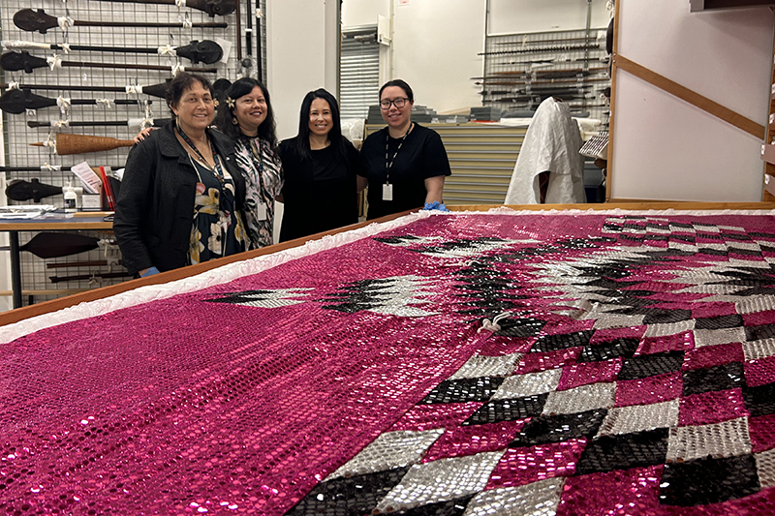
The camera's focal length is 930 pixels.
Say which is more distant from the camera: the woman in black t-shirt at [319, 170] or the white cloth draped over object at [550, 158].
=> The white cloth draped over object is further.
